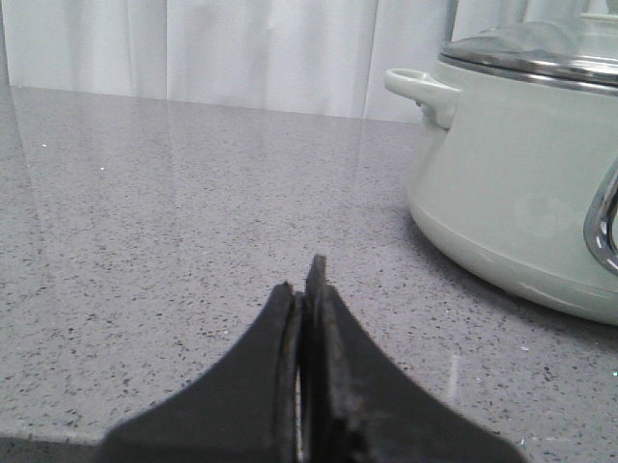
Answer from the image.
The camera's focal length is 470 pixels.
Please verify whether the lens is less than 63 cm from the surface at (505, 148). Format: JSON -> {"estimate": true}
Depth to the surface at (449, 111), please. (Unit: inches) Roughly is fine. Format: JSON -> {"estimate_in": 11}
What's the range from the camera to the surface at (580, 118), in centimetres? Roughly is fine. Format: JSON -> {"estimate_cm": 23}
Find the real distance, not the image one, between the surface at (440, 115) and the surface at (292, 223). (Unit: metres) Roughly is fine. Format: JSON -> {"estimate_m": 0.14}
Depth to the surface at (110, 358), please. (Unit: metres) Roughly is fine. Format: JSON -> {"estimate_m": 0.22}
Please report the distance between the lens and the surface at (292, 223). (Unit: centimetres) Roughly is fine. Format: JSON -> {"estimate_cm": 38}
